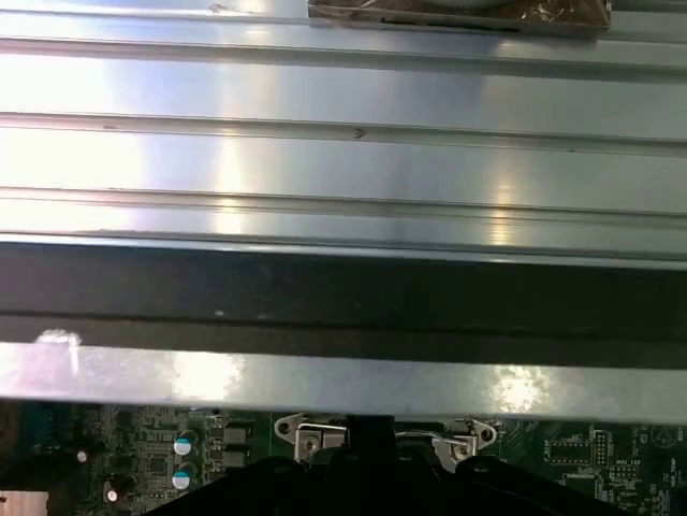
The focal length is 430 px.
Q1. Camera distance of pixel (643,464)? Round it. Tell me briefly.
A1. Pixel (643,464) sits about 20 cm away.

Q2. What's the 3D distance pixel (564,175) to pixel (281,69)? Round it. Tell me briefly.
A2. Roughly 16 cm.

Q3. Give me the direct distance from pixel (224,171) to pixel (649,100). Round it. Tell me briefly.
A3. Estimated: 23 cm.

